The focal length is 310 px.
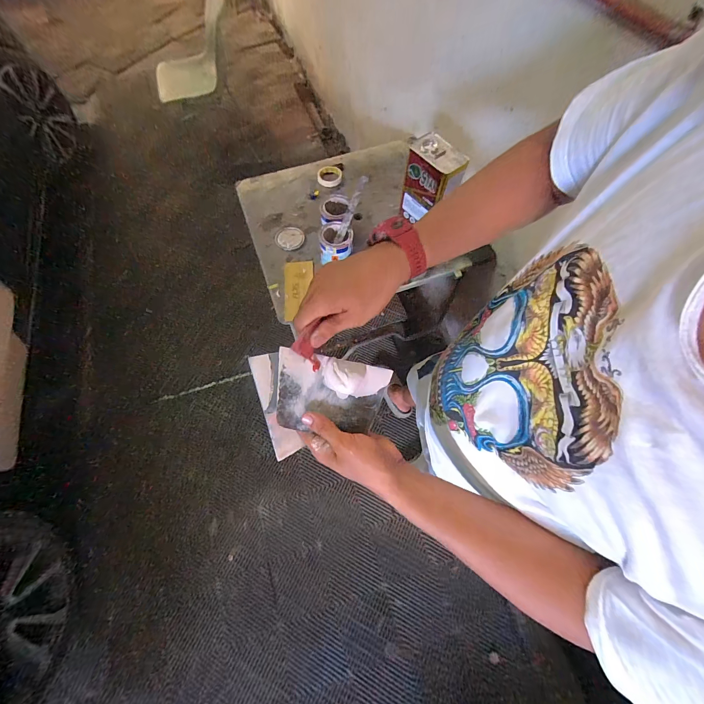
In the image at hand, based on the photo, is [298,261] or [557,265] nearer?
[557,265]

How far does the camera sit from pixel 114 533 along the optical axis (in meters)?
1.226

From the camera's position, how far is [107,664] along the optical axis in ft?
3.407

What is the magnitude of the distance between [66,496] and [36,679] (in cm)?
51.0

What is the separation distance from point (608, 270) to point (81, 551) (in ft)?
5.547

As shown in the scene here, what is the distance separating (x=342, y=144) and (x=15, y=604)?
2880 millimetres

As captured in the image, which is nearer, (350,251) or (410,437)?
(350,251)

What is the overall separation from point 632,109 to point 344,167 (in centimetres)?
116.7

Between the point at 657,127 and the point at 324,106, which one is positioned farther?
the point at 324,106

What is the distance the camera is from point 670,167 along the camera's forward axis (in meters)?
0.204

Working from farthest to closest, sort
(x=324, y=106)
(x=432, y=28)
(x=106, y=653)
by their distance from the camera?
(x=324, y=106) > (x=106, y=653) > (x=432, y=28)

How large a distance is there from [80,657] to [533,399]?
1.590 meters

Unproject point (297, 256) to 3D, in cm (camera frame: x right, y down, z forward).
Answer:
(-18.3, -32.2, 105.2)

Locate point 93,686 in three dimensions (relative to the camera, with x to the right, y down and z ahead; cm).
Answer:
(-81.8, 105.9, 99.1)

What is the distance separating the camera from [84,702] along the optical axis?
3.162ft

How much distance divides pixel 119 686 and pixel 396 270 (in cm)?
158.1

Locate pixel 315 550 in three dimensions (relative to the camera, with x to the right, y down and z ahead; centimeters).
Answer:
(-15.3, 82.2, 129.5)

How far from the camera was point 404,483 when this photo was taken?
0.355 metres

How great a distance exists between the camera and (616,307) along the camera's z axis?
21.5cm

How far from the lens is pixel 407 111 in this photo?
4.064ft

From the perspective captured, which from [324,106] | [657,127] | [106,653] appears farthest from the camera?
[324,106]

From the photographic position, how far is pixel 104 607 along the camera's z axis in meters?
1.116

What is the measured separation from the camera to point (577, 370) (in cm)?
23.8
